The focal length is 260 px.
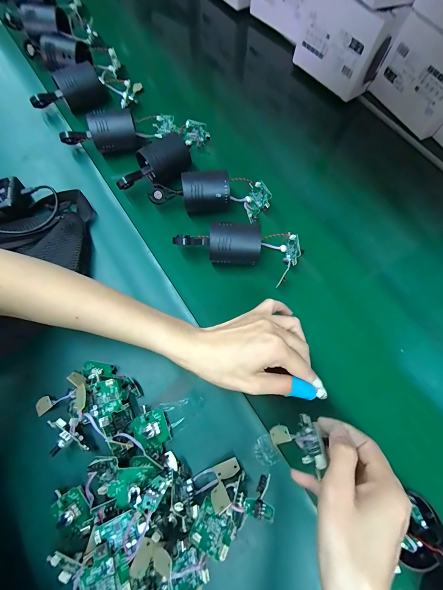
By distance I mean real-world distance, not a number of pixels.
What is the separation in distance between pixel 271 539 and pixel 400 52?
0.72 meters

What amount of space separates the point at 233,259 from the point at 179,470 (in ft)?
0.81

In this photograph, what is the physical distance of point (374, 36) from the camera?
39.7 centimetres

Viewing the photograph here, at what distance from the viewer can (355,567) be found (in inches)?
6.27

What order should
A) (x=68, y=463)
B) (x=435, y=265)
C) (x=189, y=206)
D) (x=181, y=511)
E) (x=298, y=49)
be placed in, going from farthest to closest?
(x=435, y=265) → (x=298, y=49) → (x=189, y=206) → (x=68, y=463) → (x=181, y=511)

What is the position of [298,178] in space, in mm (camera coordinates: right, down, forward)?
(209, -315, 698)

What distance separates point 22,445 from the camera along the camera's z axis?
29.1cm

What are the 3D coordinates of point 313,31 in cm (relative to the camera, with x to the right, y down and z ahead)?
(16.1, -46.4, 45.5)

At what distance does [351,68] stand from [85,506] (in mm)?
724

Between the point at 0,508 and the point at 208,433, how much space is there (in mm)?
225

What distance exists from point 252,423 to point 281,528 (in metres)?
0.10

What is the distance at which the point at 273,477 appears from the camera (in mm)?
278

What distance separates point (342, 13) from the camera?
0.41m

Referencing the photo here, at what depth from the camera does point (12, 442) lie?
11.51 inches

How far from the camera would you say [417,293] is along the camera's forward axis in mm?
610

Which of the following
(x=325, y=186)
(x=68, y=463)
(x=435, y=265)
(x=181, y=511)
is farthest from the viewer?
(x=325, y=186)

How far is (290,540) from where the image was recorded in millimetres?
258

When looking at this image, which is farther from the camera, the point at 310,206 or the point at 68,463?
the point at 310,206

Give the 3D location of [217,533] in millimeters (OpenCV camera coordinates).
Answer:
(-4, 216, 234)

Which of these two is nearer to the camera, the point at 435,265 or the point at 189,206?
the point at 189,206

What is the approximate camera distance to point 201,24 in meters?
0.68

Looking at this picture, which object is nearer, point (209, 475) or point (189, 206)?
point (209, 475)

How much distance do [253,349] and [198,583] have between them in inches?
8.13
